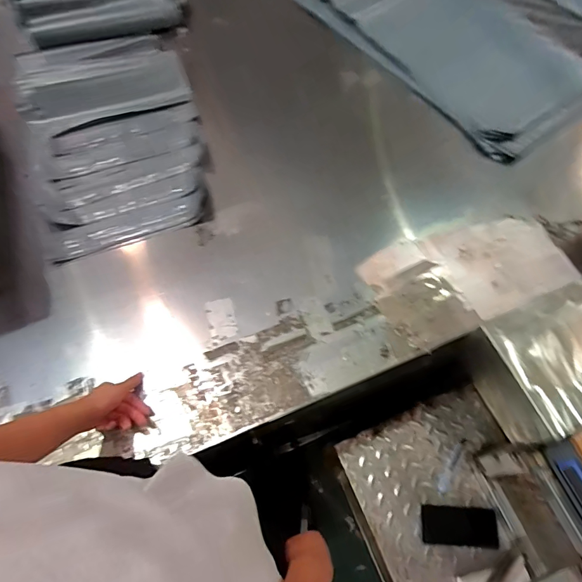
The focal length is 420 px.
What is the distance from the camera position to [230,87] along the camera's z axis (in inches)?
41.36

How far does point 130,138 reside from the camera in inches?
37.78

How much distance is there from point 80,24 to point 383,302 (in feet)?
3.291

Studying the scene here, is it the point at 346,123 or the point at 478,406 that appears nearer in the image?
the point at 478,406

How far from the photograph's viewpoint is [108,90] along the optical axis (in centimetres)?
98.0

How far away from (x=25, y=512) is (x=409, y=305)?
0.630 m

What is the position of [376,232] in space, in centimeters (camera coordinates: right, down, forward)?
(17.8, -11.9, 84.5)

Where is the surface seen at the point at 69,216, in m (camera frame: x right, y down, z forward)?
(-0.439, -0.148, 0.867)

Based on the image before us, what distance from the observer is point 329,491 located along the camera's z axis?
4.462 feet

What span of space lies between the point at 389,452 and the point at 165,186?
0.770 metres

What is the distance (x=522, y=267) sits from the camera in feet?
2.555

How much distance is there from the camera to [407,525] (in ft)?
2.846

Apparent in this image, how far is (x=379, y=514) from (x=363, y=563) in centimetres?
52.3

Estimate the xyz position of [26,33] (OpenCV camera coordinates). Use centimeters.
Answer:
(-60.9, -59.7, 102.6)

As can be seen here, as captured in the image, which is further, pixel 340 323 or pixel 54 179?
pixel 54 179

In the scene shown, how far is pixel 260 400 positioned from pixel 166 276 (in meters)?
0.302

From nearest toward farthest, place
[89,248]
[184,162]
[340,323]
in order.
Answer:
[340,323] < [89,248] < [184,162]

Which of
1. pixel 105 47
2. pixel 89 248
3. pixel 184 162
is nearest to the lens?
pixel 89 248

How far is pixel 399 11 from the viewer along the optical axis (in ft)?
3.768

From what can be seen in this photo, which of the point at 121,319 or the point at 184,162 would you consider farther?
the point at 184,162

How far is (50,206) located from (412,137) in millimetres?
921

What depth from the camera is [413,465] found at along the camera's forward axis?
2.987ft

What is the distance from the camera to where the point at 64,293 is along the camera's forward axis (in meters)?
0.810
